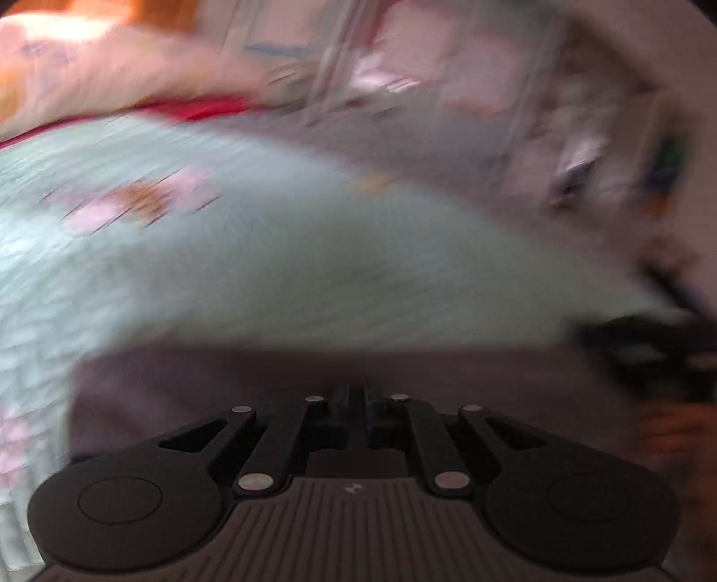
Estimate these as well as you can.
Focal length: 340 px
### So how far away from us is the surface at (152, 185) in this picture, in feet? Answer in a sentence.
The surface at (152, 185) appears at a camera distance of 0.9 ft.

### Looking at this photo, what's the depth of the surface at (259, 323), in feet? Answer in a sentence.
From the lens, the surface at (259, 323) is about 0.6 ft away.

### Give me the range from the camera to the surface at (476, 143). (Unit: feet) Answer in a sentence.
From where the picture was taken, the surface at (476, 143) is about 6.2 ft away.

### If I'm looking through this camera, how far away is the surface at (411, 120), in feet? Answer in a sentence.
The distance between the camera and the surface at (411, 120) comes out to 6.0 ft.

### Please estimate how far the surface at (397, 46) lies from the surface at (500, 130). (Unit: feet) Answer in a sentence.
The distance from the surface at (397, 46) to the surface at (500, 130) is 2.8 ft.

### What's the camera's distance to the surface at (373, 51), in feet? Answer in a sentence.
The distance from the camera to the surface at (373, 51) is 5.4 ft.

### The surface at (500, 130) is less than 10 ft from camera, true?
yes

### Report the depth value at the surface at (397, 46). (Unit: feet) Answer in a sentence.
From the viewpoint of this photo, the surface at (397, 46) is 5.3 ft away.

